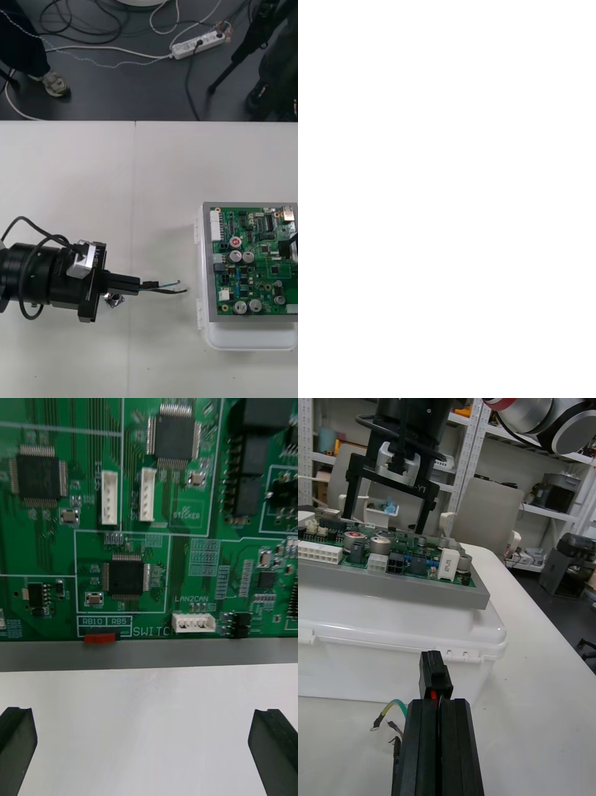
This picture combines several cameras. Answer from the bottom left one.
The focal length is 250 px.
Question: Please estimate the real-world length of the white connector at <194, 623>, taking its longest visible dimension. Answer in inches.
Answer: Maybe 0.5 in.

